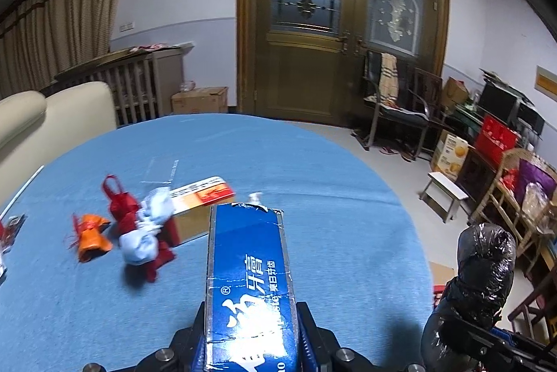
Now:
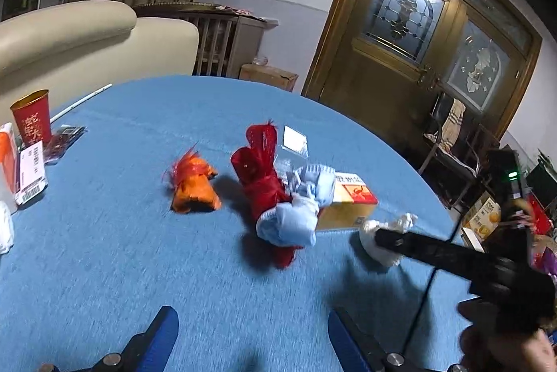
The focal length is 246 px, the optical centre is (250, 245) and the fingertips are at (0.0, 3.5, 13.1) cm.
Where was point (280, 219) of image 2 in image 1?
[121, 246]
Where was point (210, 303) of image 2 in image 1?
[103, 322]
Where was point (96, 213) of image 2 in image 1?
[37, 279]
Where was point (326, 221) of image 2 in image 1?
[188, 229]
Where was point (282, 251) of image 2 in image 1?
[143, 268]
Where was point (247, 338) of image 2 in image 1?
[126, 342]
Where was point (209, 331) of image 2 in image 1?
[102, 341]
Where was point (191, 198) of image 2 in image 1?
[84, 249]
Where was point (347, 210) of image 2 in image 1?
[202, 213]
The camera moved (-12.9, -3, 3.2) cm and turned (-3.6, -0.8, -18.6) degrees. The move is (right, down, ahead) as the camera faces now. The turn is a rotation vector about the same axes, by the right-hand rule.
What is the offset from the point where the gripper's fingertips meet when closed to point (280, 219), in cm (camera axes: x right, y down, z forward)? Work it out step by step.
Same point in image 1: (121, 246)
Lens distortion: too large to triangulate
Estimated depth ≈ 17.4 cm
Right of the camera = (x − centre x) × depth ÷ focal length = (280 − 250) × 17.4 ÷ 246 = 2.1 cm
Down from the camera = (y − centre y) × depth ÷ focal length = (219 − 245) × 17.4 ÷ 246 = -1.8 cm
From the fingertips = (right, down, depth) − fingertips = (2.1, -1.8, 17.4) − (0.0, 3.5, 13.1) = (2.1, -5.3, 4.3) cm
Is that point where the fingertips would close? no
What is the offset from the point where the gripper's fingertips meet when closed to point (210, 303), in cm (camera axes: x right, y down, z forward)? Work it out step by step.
Same point in image 1: (103, 322)
Lens distortion: too large to triangulate
Estimated depth ≈ 17.8 cm
Right of the camera = (x − centre x) × depth ÷ focal length = (210 − 250) × 17.8 ÷ 246 = -2.9 cm
Down from the camera = (y − centre y) × depth ÷ focal length = (303 − 245) × 17.8 ÷ 246 = 4.2 cm
From the fingertips = (right, down, depth) − fingertips = (-2.9, 4.2, 17.8) − (0.0, 3.5, 13.1) = (-2.9, 0.7, 4.7) cm
Is that point where the fingertips would close? no
